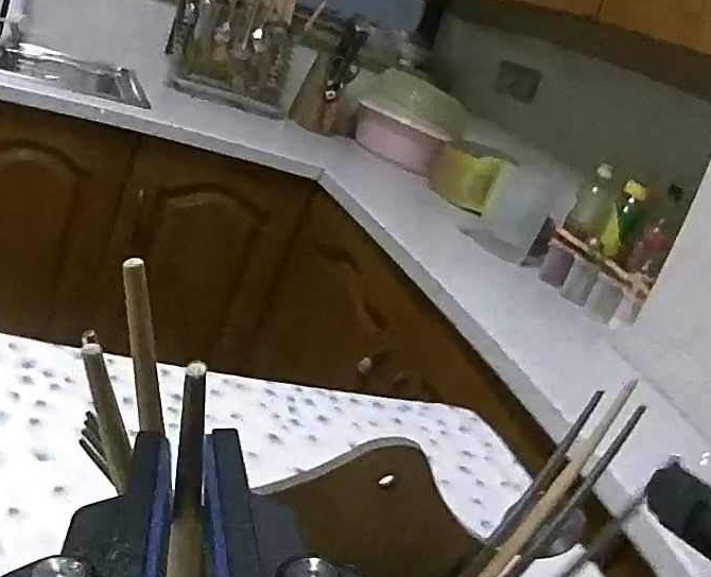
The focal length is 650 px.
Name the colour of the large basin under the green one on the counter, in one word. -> Pink
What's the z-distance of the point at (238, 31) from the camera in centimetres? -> 142.5 cm
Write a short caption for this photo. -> Gripper holding a stick in a kitchen
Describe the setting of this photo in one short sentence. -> It is a kitchen with a pale countertop above brown wooden cabinets.
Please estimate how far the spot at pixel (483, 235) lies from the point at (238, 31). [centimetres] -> 73.1 cm
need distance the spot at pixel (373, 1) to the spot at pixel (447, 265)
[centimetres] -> 121.4 cm
